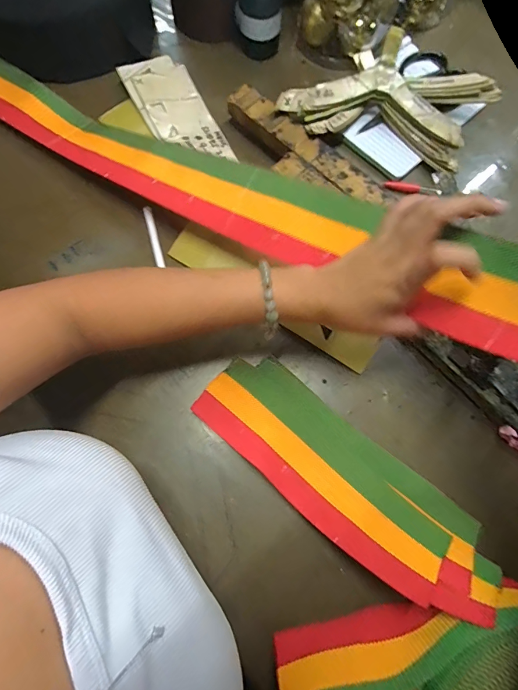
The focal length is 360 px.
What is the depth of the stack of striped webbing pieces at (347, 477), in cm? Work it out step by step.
Opposite edges: (213, 378), (496, 604)
Actual size ≈ 33.9 cm
Size in the image = √((496 − 213)² + (604 − 378)²) = 362 px
Depth = focal length × actual size / size in the image = 360 × 33.9 / 362 = 33.7 cm
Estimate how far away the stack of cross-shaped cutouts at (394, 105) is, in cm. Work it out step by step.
Opposite edges: (293, 88), (455, 174)
Actual size ≈ 23.3 cm
Size in the image = √((455 − 293)² + (174 − 88)²) = 183 px
Depth = focal length × actual size / size in the image = 360 × 23.3 / 183 = 45.8 cm
